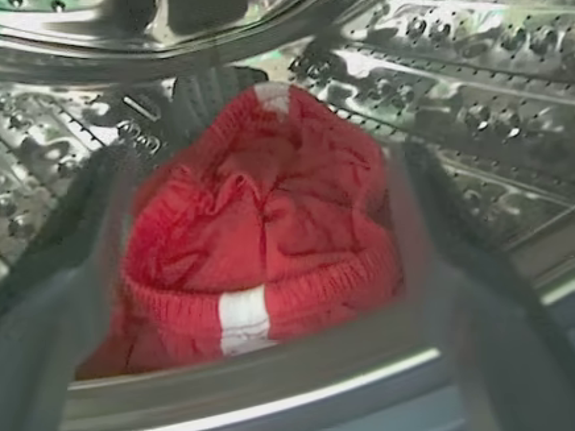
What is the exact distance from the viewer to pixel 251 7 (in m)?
0.433

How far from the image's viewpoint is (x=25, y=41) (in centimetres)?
39.0

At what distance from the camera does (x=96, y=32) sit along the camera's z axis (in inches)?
15.95

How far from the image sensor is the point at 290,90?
1.115ft

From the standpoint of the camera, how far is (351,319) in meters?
0.210

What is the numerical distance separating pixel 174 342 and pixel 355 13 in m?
0.272

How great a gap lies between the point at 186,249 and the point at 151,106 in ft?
0.548

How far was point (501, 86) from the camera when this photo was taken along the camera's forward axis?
31.6 centimetres

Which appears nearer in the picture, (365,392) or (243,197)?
(365,392)

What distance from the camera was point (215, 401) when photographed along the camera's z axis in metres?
0.199

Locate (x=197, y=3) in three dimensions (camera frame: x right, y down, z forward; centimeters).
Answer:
(-6.2, -14.2, 42.1)

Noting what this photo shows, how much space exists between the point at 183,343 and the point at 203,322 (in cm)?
1.0

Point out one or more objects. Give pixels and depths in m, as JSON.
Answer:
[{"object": "red garment", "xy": [257, 233], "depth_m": 0.264}]

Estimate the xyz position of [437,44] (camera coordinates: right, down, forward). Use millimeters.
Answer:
(85, -97, 361)

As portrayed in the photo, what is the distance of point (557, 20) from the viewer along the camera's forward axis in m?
0.305

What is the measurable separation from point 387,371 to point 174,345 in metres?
0.079

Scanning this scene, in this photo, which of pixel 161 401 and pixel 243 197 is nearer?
pixel 161 401

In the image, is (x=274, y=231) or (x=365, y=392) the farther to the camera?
(x=274, y=231)
